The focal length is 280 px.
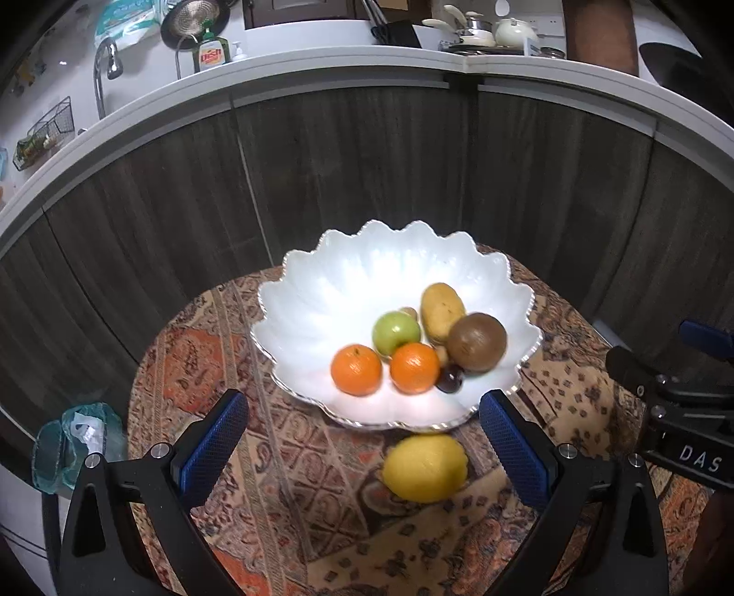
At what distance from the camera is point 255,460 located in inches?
8.52

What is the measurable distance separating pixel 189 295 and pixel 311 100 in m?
0.412

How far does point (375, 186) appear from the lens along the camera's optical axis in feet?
1.629

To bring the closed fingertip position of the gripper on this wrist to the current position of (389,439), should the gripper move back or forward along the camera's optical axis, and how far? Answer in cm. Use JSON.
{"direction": "forward", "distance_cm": 9.9}

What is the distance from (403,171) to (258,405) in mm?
473

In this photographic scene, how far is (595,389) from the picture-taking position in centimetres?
21.4

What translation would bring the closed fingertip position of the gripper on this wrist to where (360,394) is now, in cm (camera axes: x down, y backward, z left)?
(3.9, -11.5, 0.2)

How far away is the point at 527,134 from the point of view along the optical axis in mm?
347

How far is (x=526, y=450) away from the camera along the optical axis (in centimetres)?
6.8

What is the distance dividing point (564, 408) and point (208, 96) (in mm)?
599

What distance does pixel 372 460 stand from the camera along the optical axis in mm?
217

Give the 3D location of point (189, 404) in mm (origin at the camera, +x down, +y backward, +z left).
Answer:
(103, -257, 193)

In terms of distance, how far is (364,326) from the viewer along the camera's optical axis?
1.050ft

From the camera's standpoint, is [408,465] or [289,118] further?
[289,118]

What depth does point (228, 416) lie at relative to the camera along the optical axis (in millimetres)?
86

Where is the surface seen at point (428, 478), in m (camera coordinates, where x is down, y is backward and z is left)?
(0.112, -0.162, -0.043)

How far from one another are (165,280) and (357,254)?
14.37 inches

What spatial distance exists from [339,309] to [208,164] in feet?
1.020

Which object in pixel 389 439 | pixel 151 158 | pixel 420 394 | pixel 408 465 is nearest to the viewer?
pixel 408 465

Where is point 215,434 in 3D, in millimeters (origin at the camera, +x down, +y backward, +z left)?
(39, -75, 48)

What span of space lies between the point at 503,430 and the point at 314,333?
9.74 inches

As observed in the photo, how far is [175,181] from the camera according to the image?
0.338 m

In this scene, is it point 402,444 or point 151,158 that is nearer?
point 402,444

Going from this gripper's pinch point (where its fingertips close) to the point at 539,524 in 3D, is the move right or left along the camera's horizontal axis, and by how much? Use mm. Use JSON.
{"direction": "right", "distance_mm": 41}

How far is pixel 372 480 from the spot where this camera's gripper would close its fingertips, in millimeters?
127

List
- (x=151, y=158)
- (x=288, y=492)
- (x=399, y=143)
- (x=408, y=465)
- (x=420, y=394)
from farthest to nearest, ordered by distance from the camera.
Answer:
(x=399, y=143)
(x=151, y=158)
(x=420, y=394)
(x=288, y=492)
(x=408, y=465)

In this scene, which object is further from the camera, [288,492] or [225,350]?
[225,350]
